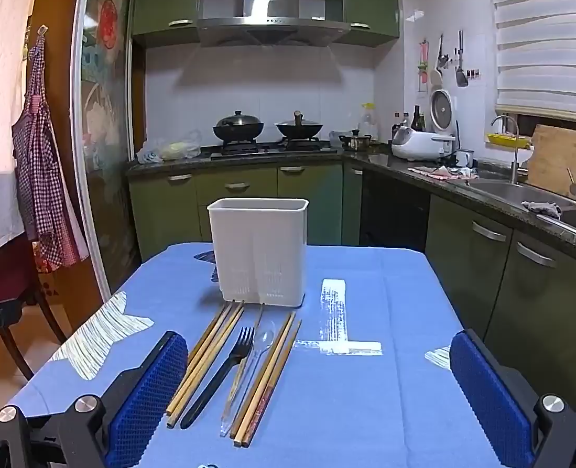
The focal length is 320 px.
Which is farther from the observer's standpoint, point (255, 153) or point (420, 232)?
point (255, 153)

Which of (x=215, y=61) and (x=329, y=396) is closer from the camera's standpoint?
(x=329, y=396)

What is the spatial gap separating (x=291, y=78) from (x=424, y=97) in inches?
37.62

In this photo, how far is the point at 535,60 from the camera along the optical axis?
0.999 m

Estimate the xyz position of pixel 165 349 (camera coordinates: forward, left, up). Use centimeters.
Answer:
(9.7, 4.1, -3.8)

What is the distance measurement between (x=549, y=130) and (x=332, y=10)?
1.653 m

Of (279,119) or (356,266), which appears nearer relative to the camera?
(356,266)

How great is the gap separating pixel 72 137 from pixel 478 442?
1.441 meters

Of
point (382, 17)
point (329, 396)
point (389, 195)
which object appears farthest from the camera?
point (382, 17)

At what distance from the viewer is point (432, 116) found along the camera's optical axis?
65.55 inches

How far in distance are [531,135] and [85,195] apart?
200.6 centimetres

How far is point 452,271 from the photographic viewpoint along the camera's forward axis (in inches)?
38.40

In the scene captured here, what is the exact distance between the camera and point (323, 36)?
1.863 meters

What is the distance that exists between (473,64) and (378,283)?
150.8 cm

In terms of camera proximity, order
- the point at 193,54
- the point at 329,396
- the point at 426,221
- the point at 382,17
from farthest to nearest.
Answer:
the point at 193,54
the point at 382,17
the point at 426,221
the point at 329,396

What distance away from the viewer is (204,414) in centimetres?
29.7

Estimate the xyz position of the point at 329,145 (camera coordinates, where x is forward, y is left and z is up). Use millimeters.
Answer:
(2246, -290, 636)

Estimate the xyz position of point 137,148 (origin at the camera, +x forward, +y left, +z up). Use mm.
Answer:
(1906, 995, 565)

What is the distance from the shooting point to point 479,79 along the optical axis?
4.349 ft

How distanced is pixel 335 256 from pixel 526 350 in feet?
1.920

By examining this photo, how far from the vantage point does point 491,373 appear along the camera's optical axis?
0.075 metres

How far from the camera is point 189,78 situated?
203.0 centimetres

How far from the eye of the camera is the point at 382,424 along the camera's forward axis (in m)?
0.276
